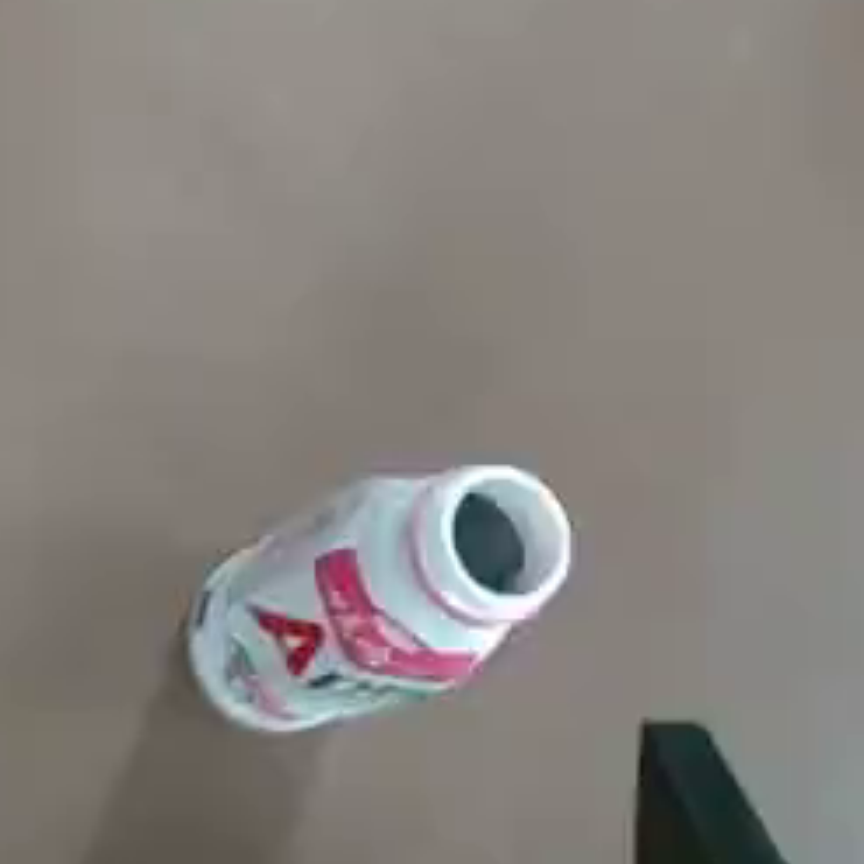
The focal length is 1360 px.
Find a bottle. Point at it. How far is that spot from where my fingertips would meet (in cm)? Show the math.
Where the fingertips would meet: at (249, 743), depth ≈ 15.6 cm
Bottle: at (376, 592), depth ≈ 35.3 cm
Forward = object depth - fingertip depth = 35.3 - 15.6 = 19.7 cm
Right of the fingertips ≈ 2.2 cm
Down from the fingertips ≈ 2.5 cm
Straight-line distance = √(forward² + right² + down²) = √(19.7² + 2.2² + 2.5²) = 20.0 cm
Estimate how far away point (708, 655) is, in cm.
56.5
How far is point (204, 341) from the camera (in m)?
0.540
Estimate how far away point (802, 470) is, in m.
0.616
